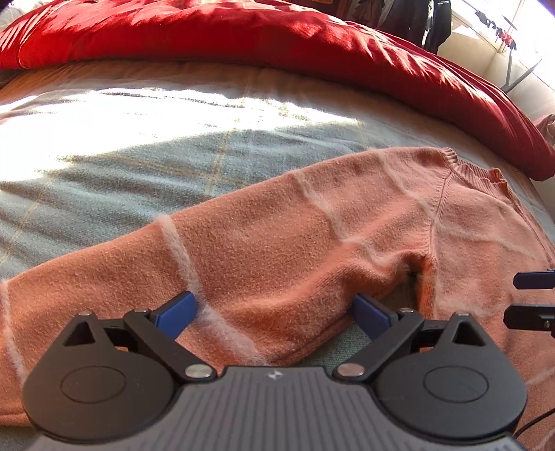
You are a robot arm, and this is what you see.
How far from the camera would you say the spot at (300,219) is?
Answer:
18.7 cm
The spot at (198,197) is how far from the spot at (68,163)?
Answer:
14.5 cm
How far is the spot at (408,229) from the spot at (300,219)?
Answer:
8.9 cm
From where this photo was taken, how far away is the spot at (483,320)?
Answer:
15.7 cm
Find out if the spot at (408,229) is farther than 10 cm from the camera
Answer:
yes
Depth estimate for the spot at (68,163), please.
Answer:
18.2 cm
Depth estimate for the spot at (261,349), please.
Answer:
12.4 cm
